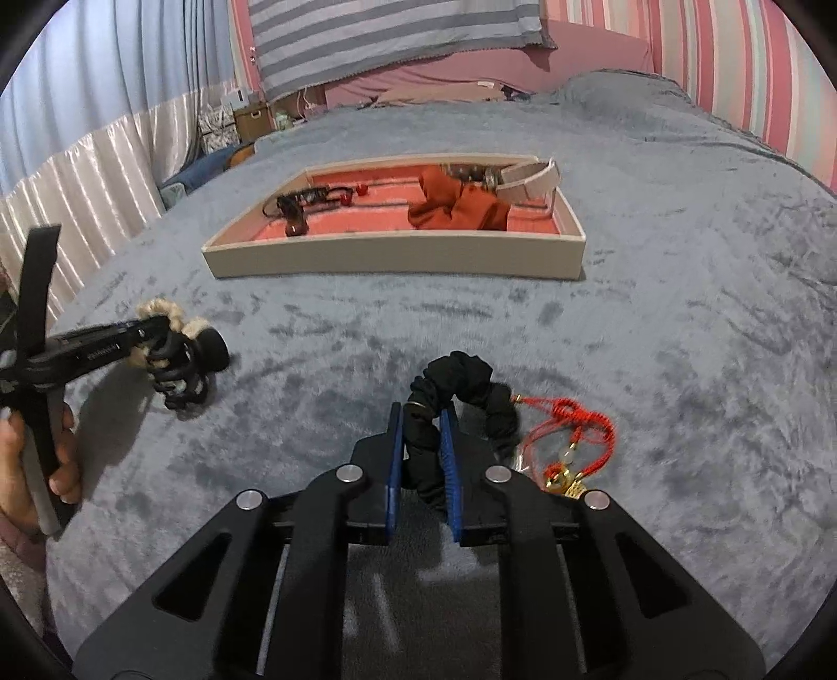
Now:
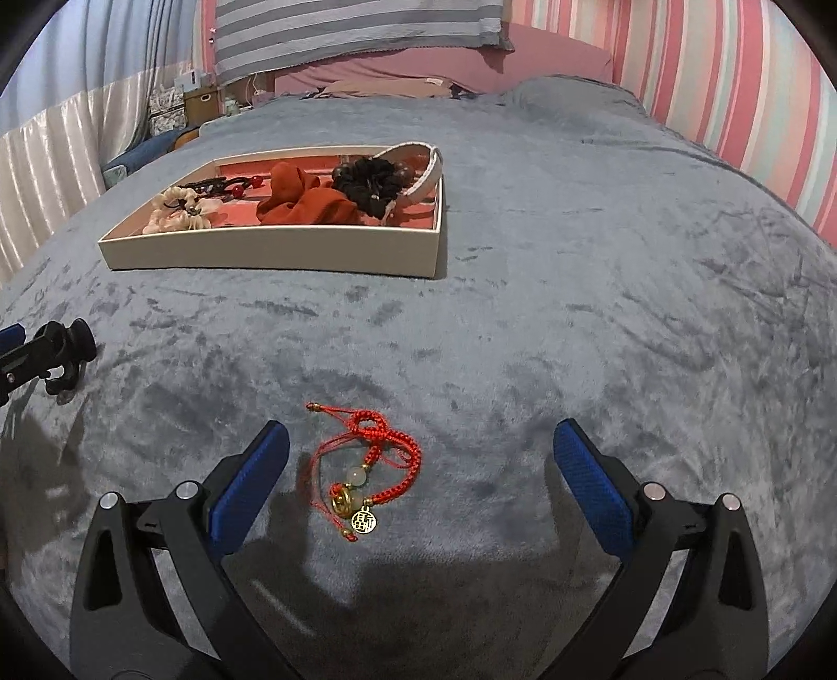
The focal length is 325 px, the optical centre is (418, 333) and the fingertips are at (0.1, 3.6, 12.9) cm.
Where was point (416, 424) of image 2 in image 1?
[603, 406]
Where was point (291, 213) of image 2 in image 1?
[453, 217]
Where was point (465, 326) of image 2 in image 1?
[616, 321]
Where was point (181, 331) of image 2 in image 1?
[346, 337]
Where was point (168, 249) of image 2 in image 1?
[298, 255]
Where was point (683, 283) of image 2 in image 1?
[762, 277]
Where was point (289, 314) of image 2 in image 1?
[463, 316]
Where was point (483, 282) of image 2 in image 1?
[617, 283]
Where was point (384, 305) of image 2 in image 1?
[547, 306]
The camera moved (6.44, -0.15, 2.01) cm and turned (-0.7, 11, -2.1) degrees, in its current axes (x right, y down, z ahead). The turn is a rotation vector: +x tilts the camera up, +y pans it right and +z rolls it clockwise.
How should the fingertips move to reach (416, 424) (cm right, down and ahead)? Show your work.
In image 1: (603, 406)
Lens distortion: too large to triangulate
Depth ~ 13.8 cm
Right of the camera = (x - centre x) * depth / focal length = (416 - 418) * 13.8 / 325 = -0.1 cm
Down from the camera = (y - centre y) * depth / focal length = (424 - 333) * 13.8 / 325 = 3.9 cm
From the fingertips = (right, down, depth) - fingertips = (-0.1, 3.9, 13.8) - (0.1, 3.6, 12.9) = (-0.2, 0.3, 0.9) cm
Between the fingers? maybe
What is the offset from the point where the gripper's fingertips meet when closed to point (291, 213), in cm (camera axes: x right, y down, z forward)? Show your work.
In image 1: (453, 217)
Lens distortion: too large to triangulate
Depth ~ 20.2 cm
Right of the camera ~ -8.8 cm
Down from the camera ~ -8.3 cm
From the fingertips = (right, down, depth) - fingertips = (-8.8, -8.3, 20.2) - (0.1, 3.6, 12.9) = (-8.9, -11.9, 7.3) cm
Between the fingers? no
